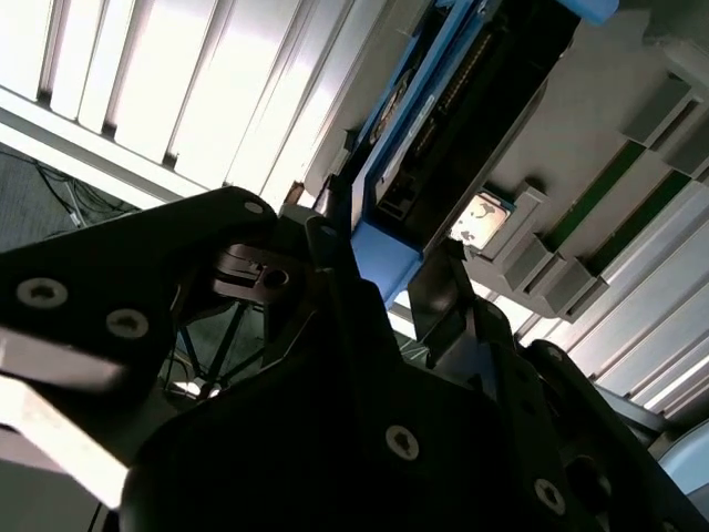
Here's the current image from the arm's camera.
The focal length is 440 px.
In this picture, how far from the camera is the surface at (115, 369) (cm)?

6.0

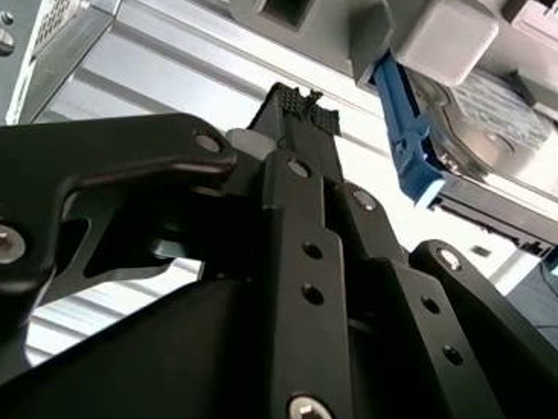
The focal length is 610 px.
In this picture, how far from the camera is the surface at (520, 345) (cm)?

10.4

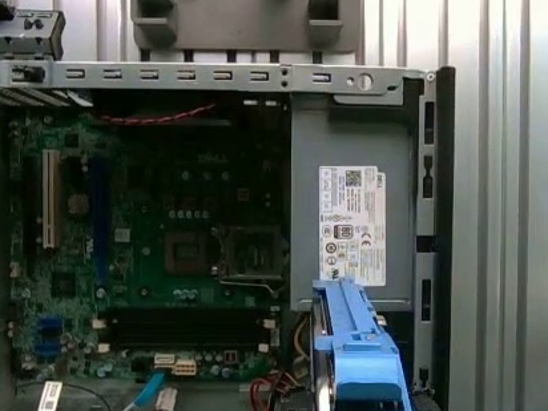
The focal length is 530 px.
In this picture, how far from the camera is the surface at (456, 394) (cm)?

49.1

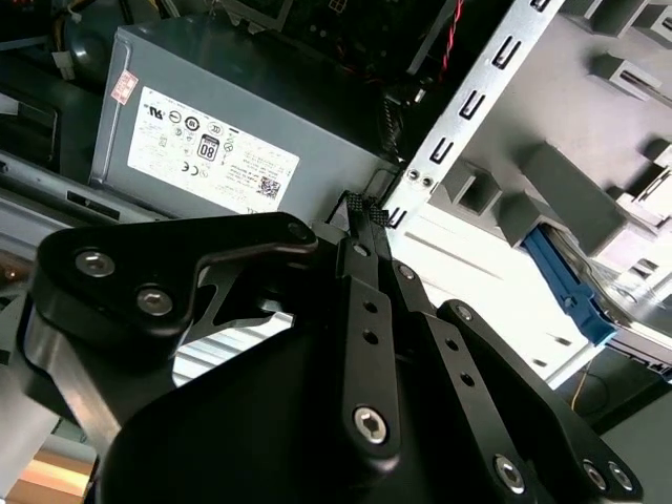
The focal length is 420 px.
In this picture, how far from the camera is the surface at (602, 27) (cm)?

27.8

